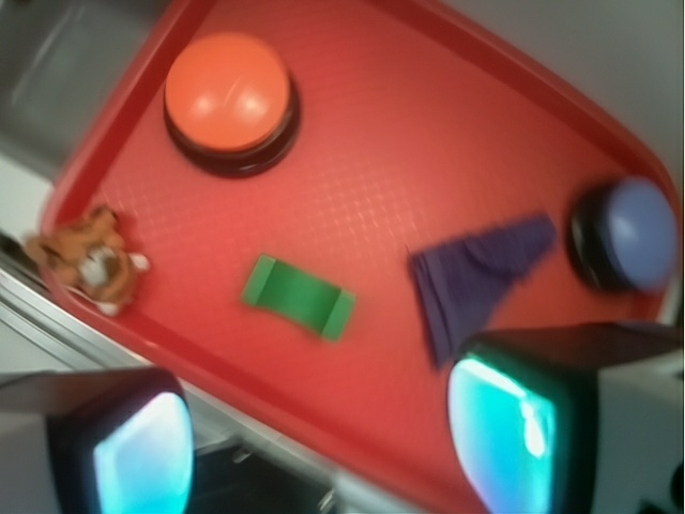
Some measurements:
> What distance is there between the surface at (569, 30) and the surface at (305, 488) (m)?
0.396 metres
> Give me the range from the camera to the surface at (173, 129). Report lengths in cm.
20.3 centimetres
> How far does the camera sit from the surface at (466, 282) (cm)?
22.5 centimetres
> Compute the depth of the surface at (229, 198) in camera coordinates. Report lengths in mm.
227 millimetres
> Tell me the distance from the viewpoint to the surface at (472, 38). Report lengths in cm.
23.8 centimetres
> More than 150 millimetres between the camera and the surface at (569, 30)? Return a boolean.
True
